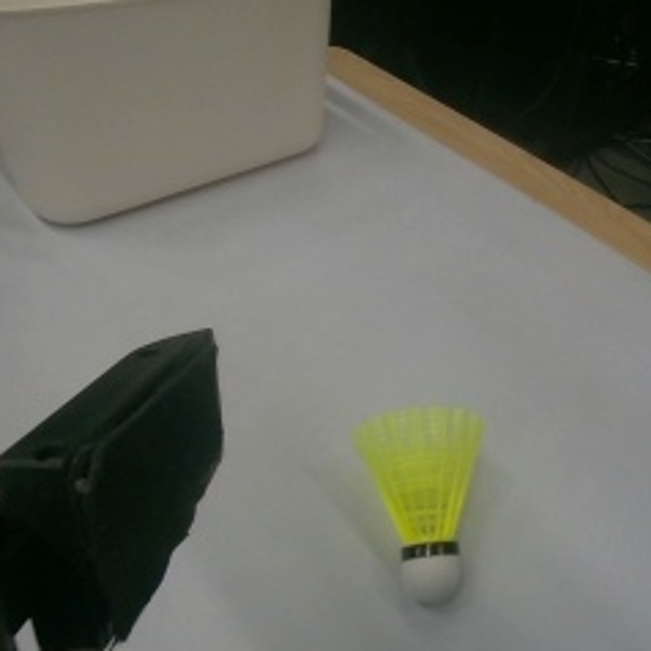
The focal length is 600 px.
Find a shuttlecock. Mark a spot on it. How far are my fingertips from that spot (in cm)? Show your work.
Where the fingertips would meet: pixel (461, 362), depth ≈ 11.2 cm
Shuttlecock: pixel (417, 444), depth ≈ 27.1 cm
Forward = object depth - fingertip depth = 27.1 - 11.2 = 15.9 cm
Right of the fingertips ≈ -0.8 cm
Down from the fingertips ≈ 4.7 cm
Total distance = √(forward² + right² + down²) = √(15.9² + (-0.8)² + 4.7²) = 16.6 cm
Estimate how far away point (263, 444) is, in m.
0.31
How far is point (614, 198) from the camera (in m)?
1.75
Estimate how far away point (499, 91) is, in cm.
178.8
